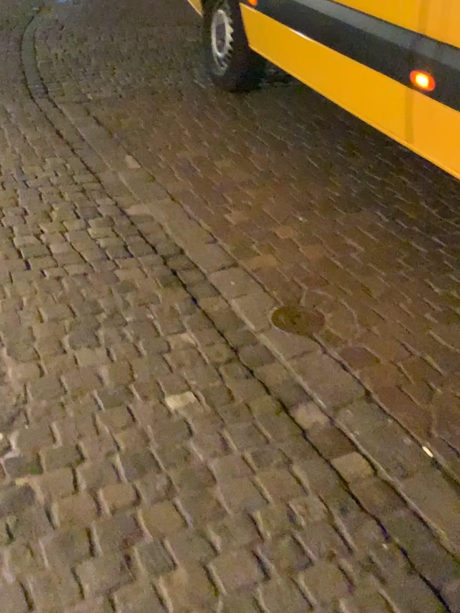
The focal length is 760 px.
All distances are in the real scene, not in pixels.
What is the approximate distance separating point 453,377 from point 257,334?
617 mm

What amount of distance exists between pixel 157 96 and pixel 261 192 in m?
1.64

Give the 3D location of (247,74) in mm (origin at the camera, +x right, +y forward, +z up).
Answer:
(108, 4826, 1483)

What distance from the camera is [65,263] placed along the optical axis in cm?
281

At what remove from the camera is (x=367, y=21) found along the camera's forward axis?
10.2 ft

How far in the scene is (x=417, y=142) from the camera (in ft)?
9.74

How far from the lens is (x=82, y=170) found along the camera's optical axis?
3.67m

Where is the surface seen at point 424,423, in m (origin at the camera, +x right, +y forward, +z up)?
(0.53, 2.08, -0.32)

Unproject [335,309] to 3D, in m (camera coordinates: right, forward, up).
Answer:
(0.36, 2.58, -0.01)

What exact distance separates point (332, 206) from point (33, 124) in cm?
189

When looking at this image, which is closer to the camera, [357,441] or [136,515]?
[136,515]

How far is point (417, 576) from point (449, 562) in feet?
0.30

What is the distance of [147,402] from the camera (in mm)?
2114

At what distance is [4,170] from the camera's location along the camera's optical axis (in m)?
3.62

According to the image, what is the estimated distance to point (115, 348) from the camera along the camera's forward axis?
233cm

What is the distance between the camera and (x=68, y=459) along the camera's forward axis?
6.19ft

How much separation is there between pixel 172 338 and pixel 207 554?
88 centimetres

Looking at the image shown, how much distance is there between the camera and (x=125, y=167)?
3.74 m

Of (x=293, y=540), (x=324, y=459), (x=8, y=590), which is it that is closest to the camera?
(x=8, y=590)

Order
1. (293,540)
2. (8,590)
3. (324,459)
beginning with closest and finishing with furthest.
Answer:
(8,590) → (293,540) → (324,459)

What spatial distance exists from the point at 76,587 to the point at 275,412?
0.76 metres

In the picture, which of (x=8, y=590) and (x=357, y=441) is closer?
(x=8, y=590)
